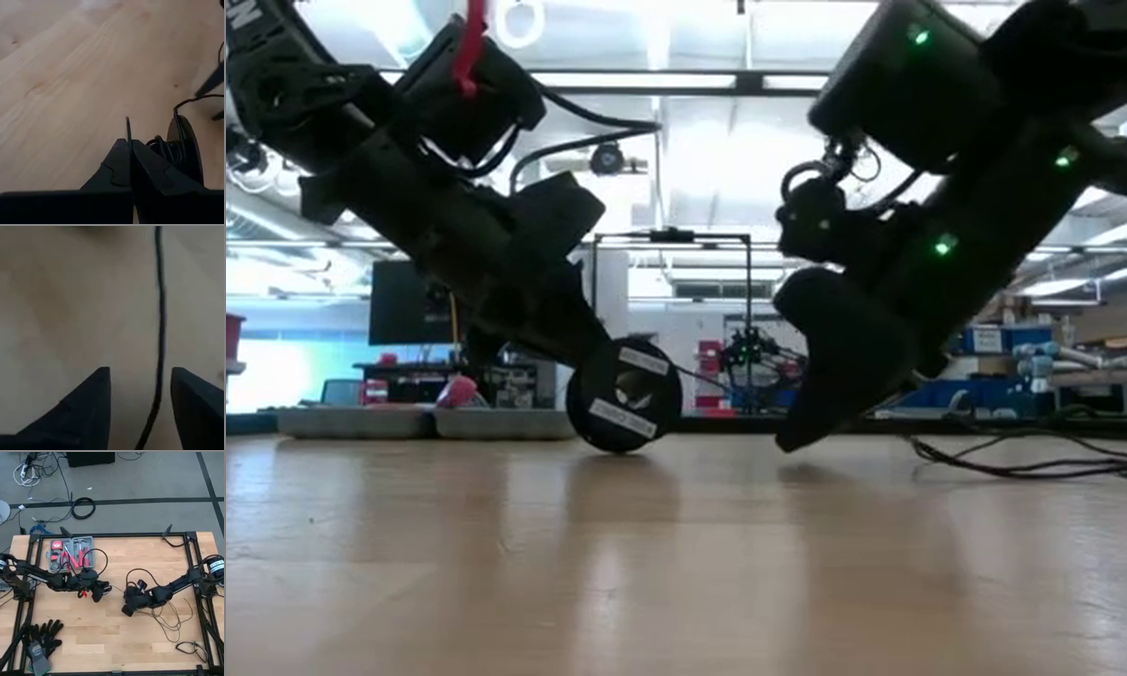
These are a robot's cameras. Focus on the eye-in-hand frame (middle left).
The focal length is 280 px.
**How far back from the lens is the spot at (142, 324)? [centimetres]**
~13.0 centimetres

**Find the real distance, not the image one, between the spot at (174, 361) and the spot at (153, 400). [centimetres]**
~2.0 centimetres

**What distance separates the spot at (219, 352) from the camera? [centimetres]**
~12.7 centimetres

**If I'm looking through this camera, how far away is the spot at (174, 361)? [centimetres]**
~12.4 centimetres

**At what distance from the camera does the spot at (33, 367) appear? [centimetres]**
~11.9 centimetres

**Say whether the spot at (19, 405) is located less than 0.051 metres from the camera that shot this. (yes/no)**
no

